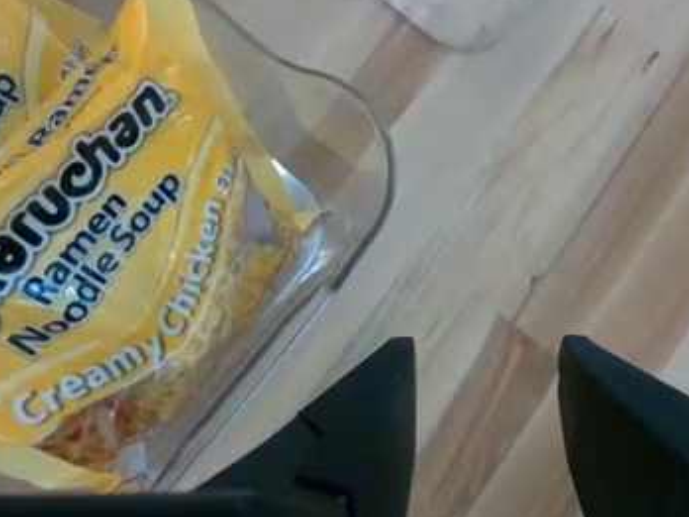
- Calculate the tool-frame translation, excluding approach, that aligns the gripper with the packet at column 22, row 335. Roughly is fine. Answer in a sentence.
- To line the gripper up with the packet at column 22, row 335 in its own frame, it should move 12 cm to the left and 2 cm down.
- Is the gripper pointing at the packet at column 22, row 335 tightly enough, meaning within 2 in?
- No
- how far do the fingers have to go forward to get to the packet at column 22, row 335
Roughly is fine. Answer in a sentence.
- For the fingertips to be even with the packet at column 22, row 335, the arm must advance 5 cm.
